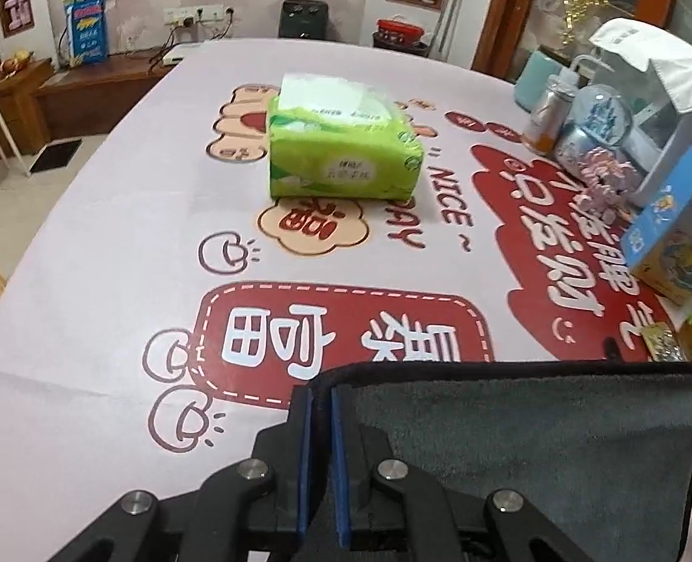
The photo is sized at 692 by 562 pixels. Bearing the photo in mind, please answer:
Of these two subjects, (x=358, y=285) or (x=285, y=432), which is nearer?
(x=285, y=432)

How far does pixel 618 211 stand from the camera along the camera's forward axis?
403 mm

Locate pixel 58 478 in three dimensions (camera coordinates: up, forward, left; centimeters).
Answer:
(-11.9, 15.1, 17.2)

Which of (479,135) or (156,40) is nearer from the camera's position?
(479,135)

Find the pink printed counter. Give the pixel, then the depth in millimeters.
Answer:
(104,256), 260 millimeters

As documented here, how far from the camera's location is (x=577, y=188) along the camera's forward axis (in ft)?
1.50

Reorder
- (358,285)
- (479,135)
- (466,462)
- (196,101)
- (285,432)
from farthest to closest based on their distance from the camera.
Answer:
1. (479,135)
2. (196,101)
3. (358,285)
4. (466,462)
5. (285,432)

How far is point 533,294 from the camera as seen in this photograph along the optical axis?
30.7 cm

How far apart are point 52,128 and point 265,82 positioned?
6.500 ft

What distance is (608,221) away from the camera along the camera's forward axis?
1.361ft

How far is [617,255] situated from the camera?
1.242 ft

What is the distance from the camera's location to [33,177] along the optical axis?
1384 mm

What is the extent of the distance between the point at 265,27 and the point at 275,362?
2.00 meters

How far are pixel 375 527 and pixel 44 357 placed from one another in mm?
260

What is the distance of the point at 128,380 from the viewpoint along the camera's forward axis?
0.665 ft

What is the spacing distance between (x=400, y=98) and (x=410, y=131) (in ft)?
0.78

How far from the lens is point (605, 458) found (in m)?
0.17

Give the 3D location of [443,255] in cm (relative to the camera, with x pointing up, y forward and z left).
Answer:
(2.2, 31.5, -8.4)
